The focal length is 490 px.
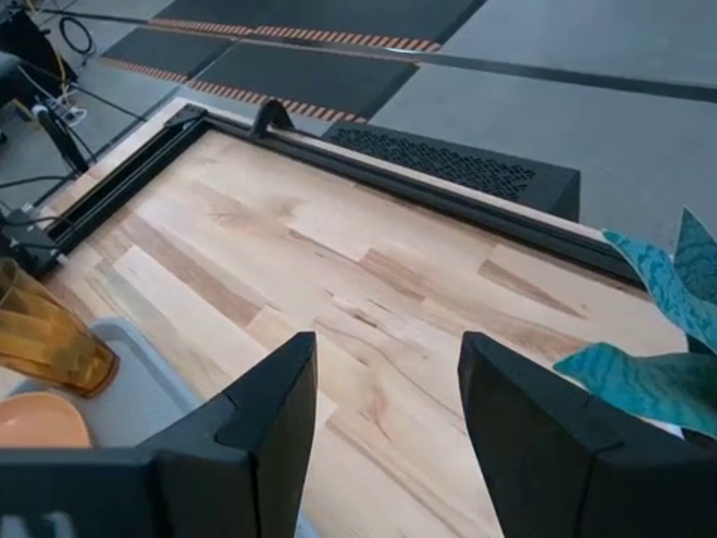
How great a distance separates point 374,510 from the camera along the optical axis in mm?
369

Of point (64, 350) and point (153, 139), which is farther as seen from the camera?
point (153, 139)

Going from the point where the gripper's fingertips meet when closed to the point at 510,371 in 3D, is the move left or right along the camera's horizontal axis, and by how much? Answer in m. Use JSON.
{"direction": "right", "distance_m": 0.019}

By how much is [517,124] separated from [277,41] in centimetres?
206.0

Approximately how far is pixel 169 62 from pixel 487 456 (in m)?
4.293

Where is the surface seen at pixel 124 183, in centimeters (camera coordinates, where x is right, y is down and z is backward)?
(-37.9, -13.9, -77.0)

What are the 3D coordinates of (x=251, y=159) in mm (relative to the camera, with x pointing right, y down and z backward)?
(-161, -164, -723)

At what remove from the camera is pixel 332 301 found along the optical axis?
50.9 cm

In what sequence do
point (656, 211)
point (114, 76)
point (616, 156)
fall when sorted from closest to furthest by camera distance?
point (656, 211) → point (616, 156) → point (114, 76)

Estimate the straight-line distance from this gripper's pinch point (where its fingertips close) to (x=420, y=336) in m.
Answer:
0.348

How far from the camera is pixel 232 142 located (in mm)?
772

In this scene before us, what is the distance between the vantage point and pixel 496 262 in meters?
0.474

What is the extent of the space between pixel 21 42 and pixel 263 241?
4.466 meters

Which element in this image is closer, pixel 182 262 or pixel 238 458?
pixel 238 458

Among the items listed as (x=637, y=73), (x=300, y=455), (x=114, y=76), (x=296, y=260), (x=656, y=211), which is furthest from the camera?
(x=114, y=76)

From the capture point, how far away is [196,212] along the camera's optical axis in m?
0.684

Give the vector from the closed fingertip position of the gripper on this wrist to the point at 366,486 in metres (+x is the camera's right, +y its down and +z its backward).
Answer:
(-0.001, 0.153, -0.273)

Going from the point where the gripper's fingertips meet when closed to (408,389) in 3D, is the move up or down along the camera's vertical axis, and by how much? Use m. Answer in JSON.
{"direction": "down", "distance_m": 0.085}

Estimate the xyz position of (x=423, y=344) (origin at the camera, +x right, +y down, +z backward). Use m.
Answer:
(0.059, 0.069, -0.444)

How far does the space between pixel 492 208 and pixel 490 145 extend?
1.579m

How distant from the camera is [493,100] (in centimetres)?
215.1

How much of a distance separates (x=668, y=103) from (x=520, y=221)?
5.721 feet

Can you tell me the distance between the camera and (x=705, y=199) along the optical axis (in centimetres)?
150.7

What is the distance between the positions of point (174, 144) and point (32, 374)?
0.458 meters

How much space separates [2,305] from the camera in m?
0.413

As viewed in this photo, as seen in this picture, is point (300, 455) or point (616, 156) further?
point (616, 156)

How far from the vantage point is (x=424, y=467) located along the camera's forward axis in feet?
1.241
